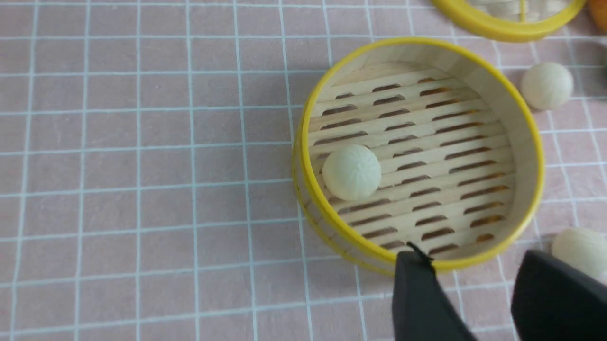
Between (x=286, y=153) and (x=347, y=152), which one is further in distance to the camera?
(x=286, y=153)

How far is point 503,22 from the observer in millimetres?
469

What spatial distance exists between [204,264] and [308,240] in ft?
0.31

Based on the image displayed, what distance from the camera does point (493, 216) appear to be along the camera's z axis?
1.287 ft

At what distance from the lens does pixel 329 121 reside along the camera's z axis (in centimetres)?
39.9

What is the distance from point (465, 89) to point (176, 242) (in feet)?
1.02

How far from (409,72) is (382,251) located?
189 mm

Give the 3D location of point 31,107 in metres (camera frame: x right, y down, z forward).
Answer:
(-0.252, -0.063, 0.396)

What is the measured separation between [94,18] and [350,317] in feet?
1.25

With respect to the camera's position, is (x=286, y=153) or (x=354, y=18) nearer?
(x=286, y=153)

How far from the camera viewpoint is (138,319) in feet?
1.18

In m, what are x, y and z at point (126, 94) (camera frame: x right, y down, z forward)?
(-0.171, -0.079, 0.411)

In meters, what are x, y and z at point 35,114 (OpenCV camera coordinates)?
(-0.247, -0.056, 0.395)

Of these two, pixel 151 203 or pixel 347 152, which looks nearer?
pixel 347 152

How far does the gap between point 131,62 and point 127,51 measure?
0.01m

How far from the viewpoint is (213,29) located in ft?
1.45

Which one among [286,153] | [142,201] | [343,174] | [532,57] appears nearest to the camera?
[343,174]

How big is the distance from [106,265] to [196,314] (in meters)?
0.09

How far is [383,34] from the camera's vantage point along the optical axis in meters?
0.47

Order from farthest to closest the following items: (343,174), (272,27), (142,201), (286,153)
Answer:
(272,27)
(286,153)
(142,201)
(343,174)

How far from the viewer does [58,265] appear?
0.36 metres

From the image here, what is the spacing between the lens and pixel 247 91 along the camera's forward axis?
42.9cm

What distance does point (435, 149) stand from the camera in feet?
1.33
